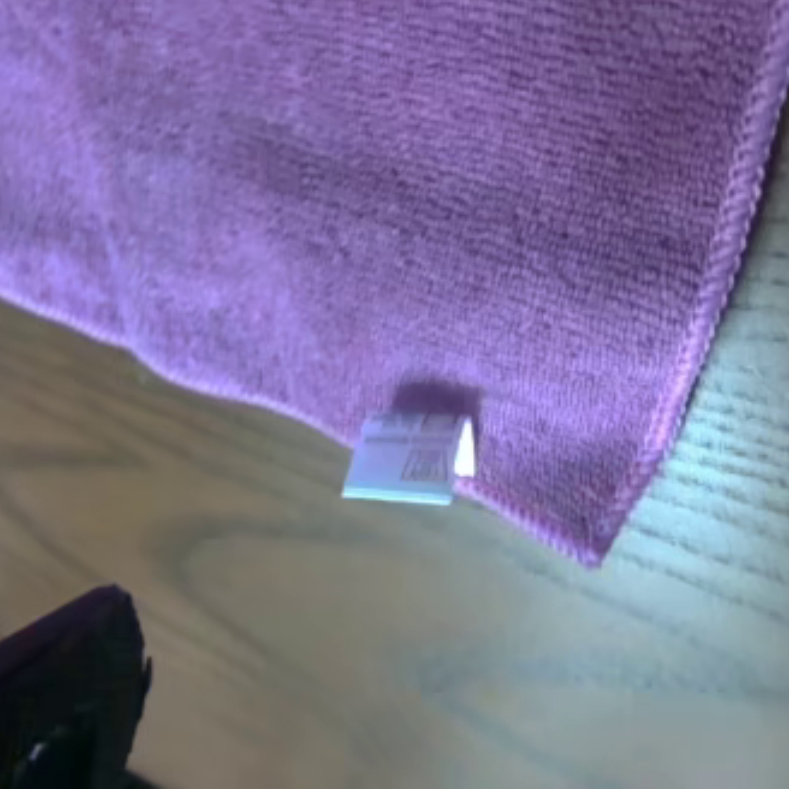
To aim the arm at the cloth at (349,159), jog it 2.7 cm left and 4.3 cm up.
